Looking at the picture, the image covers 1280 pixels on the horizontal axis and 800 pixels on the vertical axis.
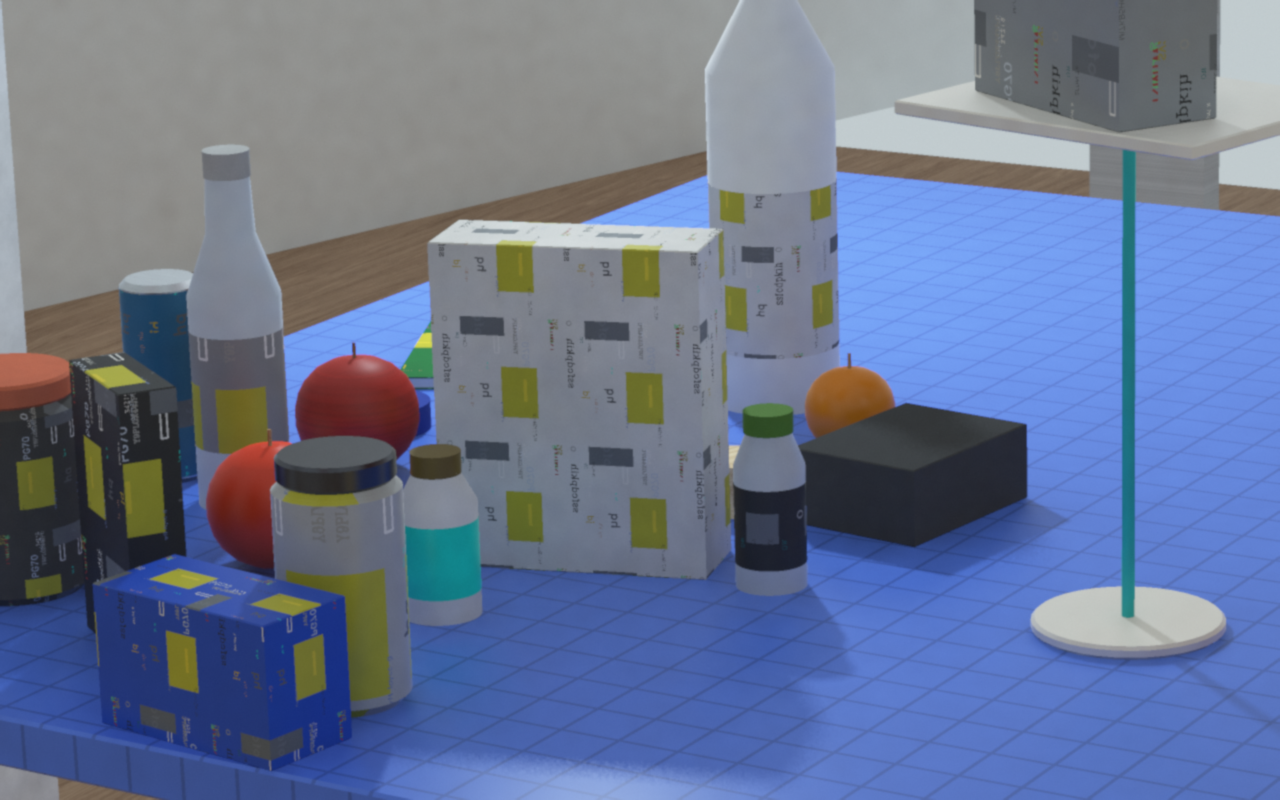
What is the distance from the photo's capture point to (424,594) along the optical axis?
2368mm

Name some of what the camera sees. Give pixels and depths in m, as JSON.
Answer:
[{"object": "bottle", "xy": [769, 504], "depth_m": 2.392}]

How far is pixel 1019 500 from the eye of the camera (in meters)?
2.574

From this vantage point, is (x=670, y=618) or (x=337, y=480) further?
(x=670, y=618)

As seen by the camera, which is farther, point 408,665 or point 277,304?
point 277,304

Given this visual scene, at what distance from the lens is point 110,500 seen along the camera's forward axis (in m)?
2.308

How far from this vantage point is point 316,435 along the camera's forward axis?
2.650 metres

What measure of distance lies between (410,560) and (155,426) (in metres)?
0.181

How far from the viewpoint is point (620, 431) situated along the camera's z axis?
242.8 centimetres

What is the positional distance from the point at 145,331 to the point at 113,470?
1.161 ft

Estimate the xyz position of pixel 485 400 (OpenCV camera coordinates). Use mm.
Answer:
(-93, 0, 2446)

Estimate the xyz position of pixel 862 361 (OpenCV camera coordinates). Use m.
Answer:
(0.159, -0.028, 2.914)

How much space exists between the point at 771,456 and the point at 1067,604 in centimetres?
19.3

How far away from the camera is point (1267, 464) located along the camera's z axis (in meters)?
2.636

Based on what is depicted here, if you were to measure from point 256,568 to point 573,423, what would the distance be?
0.220 meters

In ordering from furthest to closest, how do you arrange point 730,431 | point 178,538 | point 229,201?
point 730,431 > point 229,201 > point 178,538

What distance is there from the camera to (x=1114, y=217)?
3326 millimetres

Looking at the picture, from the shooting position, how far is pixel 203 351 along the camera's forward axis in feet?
8.452
